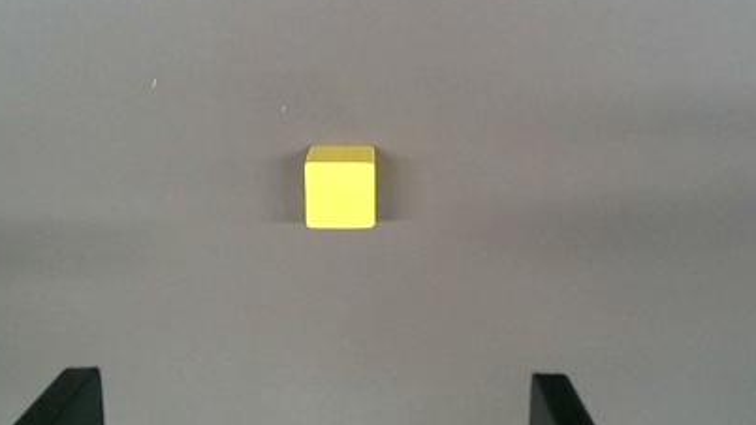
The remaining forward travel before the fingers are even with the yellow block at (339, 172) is 14 in.
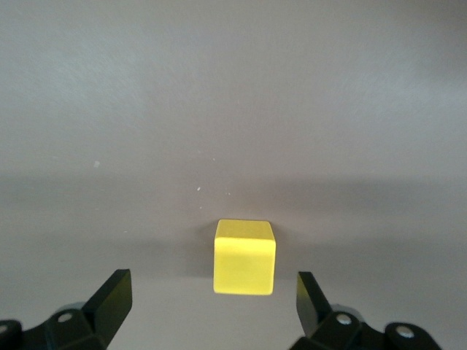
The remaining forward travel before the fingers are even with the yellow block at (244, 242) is 2 in.
